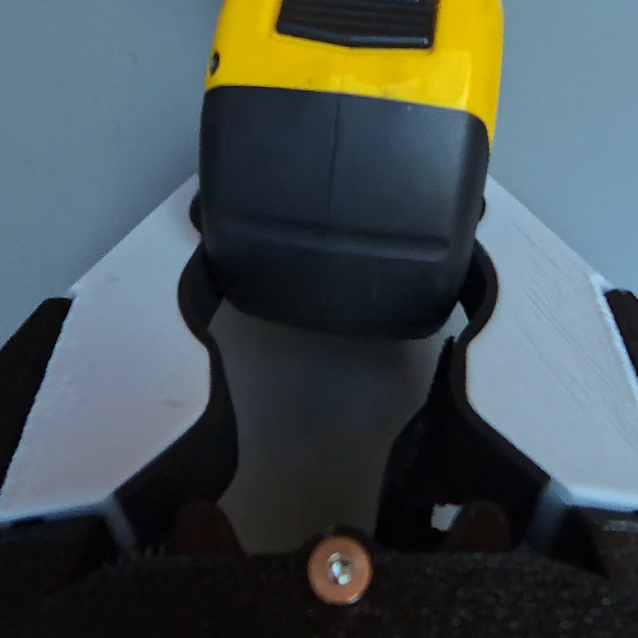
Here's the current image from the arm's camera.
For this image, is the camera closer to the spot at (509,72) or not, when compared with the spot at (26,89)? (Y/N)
Y
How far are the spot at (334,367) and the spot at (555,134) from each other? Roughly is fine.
Somewhere around 10 centimetres.
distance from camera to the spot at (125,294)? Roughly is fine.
It's 9 centimetres away.
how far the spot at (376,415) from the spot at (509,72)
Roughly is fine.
Around 12 centimetres.
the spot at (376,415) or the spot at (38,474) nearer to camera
The spot at (38,474) is in front.
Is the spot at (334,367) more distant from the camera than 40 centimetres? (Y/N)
N
